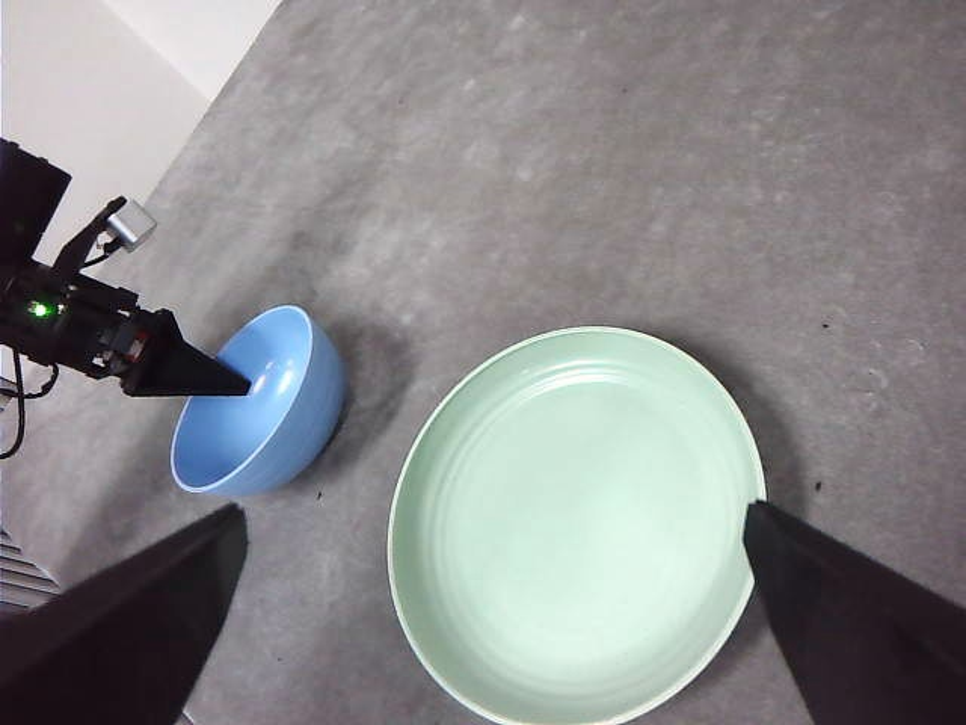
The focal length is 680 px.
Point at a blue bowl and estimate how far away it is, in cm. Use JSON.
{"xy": [236, 444], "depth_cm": 48.5}
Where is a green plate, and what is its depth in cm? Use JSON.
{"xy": [571, 574], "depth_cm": 34.0}
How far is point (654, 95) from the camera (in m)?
0.475
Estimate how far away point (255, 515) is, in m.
0.474
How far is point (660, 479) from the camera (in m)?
0.342
